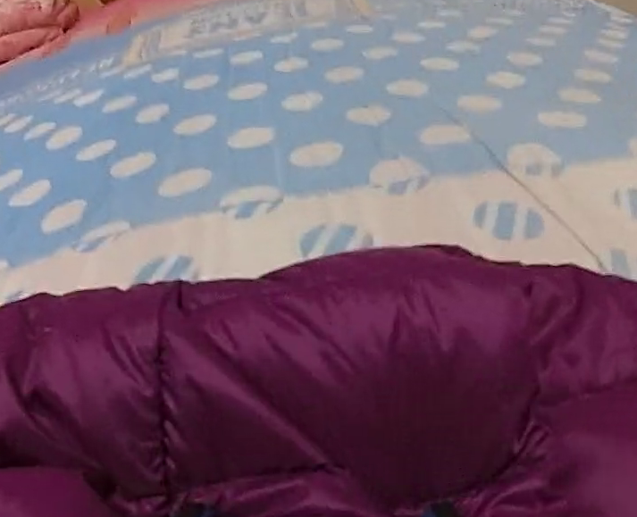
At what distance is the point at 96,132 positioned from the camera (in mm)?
387

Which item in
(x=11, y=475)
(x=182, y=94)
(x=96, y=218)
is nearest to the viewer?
(x=11, y=475)

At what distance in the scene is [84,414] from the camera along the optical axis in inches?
4.49

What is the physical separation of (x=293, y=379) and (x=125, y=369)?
0.125 ft

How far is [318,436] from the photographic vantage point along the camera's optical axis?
0.377 feet

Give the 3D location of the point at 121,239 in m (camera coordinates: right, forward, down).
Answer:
(-0.093, 0.250, -0.012)

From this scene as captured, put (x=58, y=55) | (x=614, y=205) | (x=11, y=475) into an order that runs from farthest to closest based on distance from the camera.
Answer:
(x=58, y=55)
(x=614, y=205)
(x=11, y=475)

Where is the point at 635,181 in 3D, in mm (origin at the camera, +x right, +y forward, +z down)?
(154, 238, -45)

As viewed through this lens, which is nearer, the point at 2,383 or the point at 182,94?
the point at 2,383

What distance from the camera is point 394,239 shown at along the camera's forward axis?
220 millimetres

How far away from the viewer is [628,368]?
0.408 ft

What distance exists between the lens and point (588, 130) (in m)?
0.285

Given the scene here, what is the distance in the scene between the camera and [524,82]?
353mm

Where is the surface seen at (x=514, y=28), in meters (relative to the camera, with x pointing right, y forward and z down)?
(0.186, 0.482, -0.234)

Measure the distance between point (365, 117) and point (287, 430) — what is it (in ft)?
0.807

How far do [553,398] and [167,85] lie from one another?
1.376 ft

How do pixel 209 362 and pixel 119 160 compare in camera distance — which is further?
pixel 119 160

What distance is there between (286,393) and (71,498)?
55 millimetres

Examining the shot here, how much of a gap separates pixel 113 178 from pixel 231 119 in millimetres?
88

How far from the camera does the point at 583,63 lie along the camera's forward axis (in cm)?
38.3

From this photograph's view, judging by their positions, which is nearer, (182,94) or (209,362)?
(209,362)

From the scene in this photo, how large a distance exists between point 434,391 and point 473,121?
0.227m

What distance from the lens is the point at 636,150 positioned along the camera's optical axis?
26.2 cm
